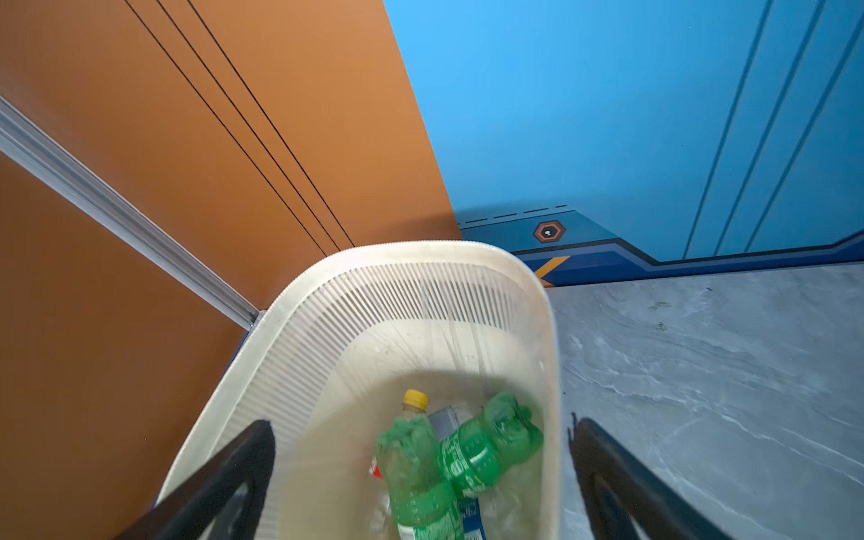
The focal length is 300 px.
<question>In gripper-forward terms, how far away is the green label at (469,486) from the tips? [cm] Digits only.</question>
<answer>11.4</answer>
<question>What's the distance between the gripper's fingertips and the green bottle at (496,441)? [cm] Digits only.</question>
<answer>25.2</answer>
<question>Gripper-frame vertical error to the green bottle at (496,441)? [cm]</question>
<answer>20.0 down</answer>
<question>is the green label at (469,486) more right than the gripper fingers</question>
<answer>Yes.</answer>
